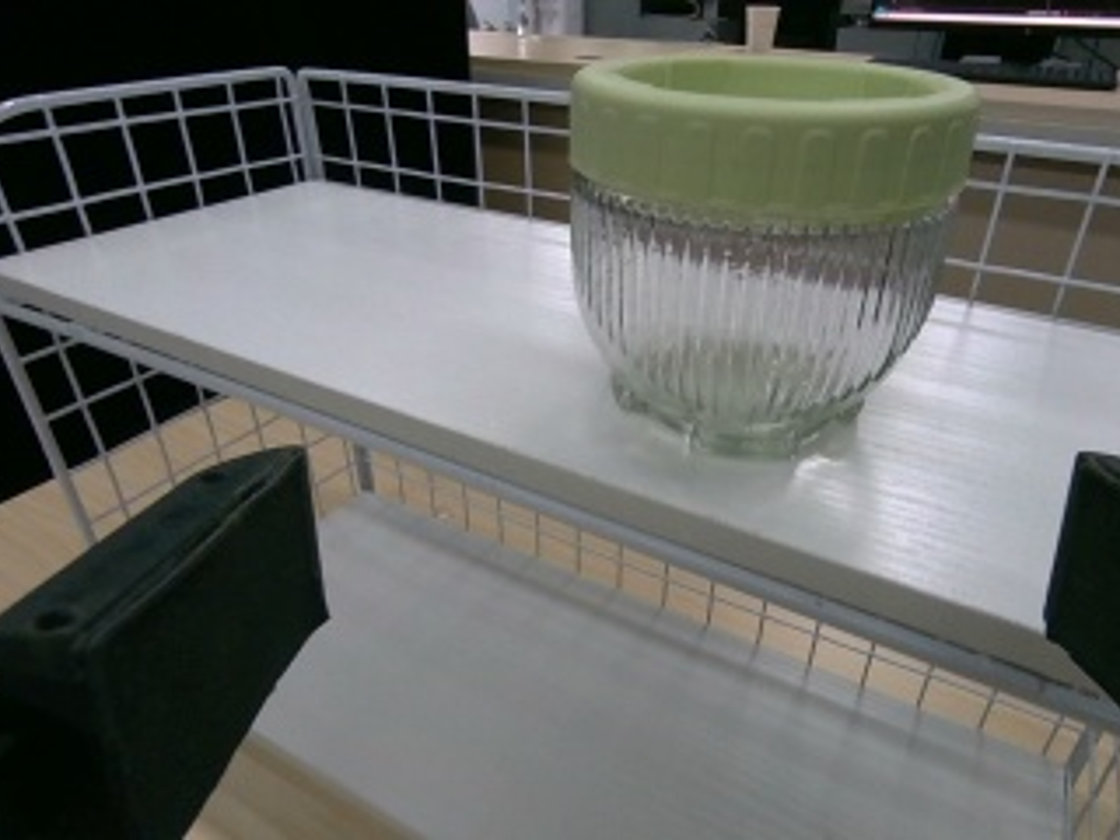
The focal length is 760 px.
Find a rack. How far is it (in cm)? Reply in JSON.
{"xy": [260, 243], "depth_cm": 28.7}
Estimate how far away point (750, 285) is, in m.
0.133
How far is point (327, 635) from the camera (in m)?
0.371
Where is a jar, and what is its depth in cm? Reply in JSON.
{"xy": [771, 166], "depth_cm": 12.1}
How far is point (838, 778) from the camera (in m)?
0.310
